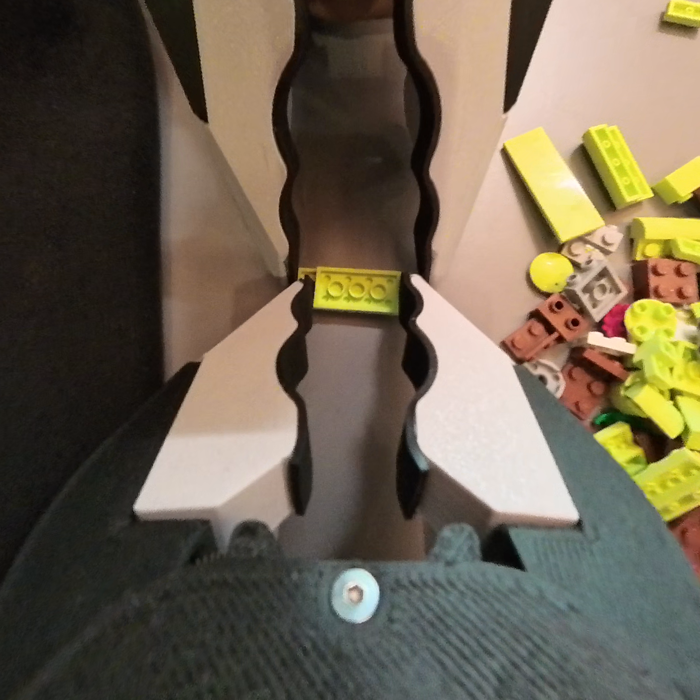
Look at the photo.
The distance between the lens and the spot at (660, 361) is 0.13 m.
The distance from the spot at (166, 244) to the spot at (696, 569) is 0.22 m.
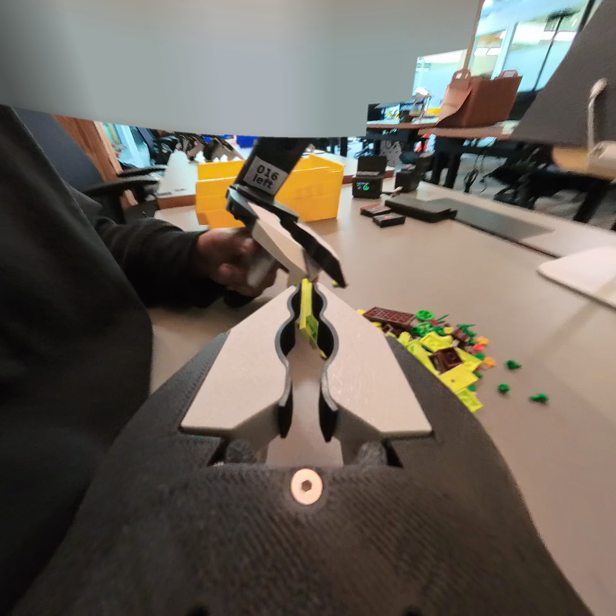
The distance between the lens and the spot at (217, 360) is 0.08 m.
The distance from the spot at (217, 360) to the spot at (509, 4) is 8.00 m.
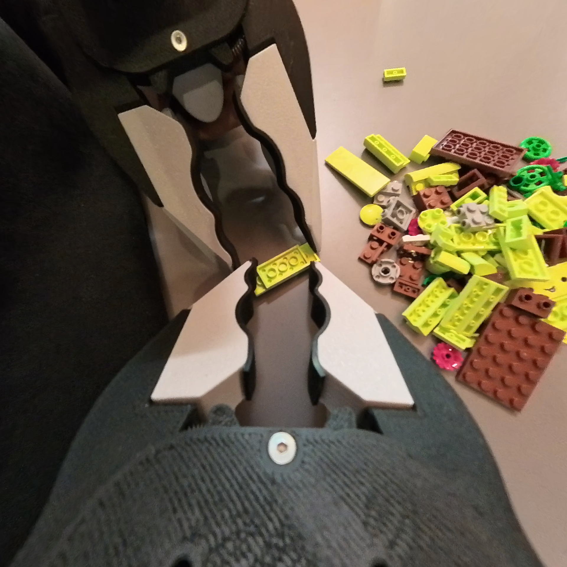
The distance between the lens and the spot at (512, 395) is 0.12 m.
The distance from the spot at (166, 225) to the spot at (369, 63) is 0.21 m.
